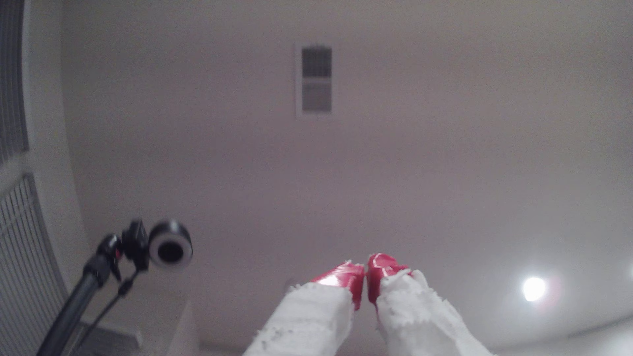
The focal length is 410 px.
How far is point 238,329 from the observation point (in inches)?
75.46

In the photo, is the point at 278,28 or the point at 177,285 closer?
the point at 278,28

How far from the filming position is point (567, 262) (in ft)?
5.383

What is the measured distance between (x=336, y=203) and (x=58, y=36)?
5.375ft

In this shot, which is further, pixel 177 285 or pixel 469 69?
pixel 177 285

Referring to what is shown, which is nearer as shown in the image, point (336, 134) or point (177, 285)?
point (336, 134)

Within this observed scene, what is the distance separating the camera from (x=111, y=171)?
1657 millimetres

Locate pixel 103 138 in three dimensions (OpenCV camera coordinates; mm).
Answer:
(-1062, -224, 1596)

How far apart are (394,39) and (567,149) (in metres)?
0.863

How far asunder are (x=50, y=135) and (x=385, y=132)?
159.1cm

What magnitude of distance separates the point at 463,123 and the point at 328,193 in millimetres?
597

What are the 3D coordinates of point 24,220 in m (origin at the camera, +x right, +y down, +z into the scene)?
(-1.427, 0.160, 1.317)

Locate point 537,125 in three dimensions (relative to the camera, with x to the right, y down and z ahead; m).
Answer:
(0.824, -0.247, 1.429)

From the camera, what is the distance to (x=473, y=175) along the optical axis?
1.533 metres

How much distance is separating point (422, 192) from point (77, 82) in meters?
1.654

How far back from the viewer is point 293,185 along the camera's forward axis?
1609mm

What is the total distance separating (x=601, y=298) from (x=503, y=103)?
4.319ft

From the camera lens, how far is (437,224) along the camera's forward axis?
1621 millimetres

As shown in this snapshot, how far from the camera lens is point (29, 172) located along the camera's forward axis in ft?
4.446

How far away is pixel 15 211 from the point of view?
1255 millimetres

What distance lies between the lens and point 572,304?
1727 millimetres
